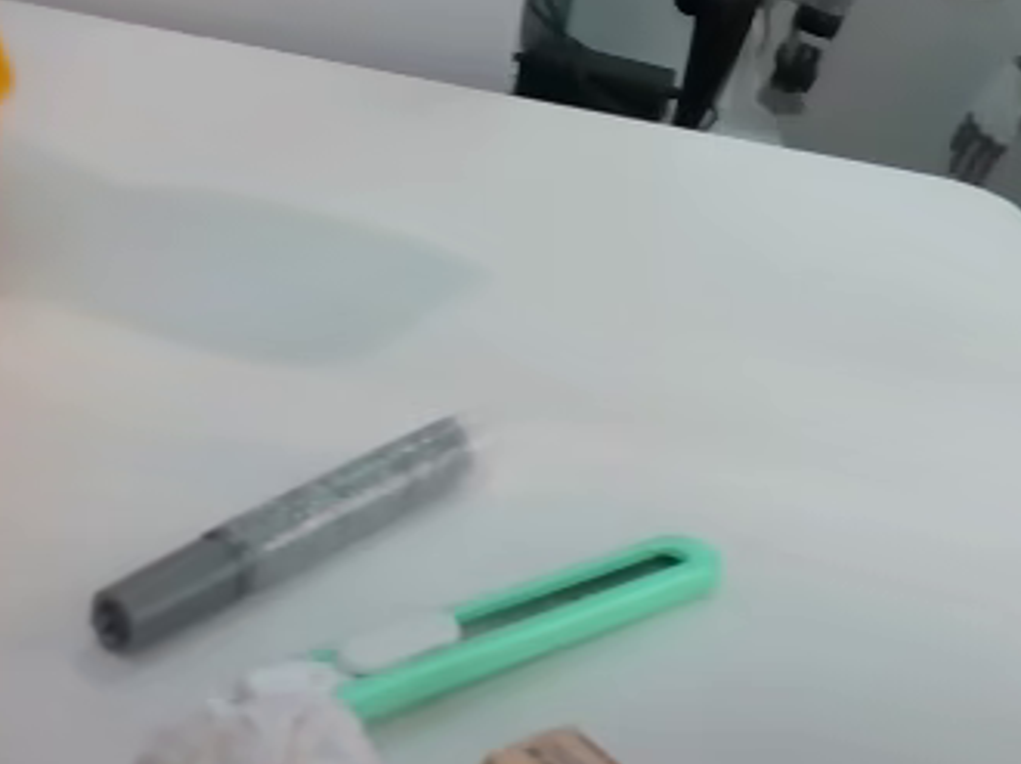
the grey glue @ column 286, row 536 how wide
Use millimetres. Approximately 15 mm.
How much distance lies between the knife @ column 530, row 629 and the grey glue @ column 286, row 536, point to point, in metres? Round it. Approximately 0.05 m.
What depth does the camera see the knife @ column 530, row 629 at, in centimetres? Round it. Approximately 36 cm.
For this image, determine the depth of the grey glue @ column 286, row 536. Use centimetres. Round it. Approximately 37 cm.
